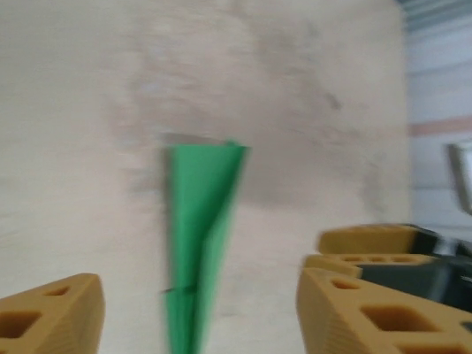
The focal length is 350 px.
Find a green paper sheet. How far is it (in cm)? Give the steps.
Position in the image: (204, 171)
Edge pixels: (168, 334), (210, 145)
Size in the image = √((210 − 168)² + (334 − 145)²) = 194 px
Actual size ≈ 13.6 cm
Distance = focal length × actual size / size in the image = 350 × 13.6 / 194 = 24.5 cm
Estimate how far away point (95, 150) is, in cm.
20.4
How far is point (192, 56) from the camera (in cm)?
26.4
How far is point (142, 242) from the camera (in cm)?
22.2
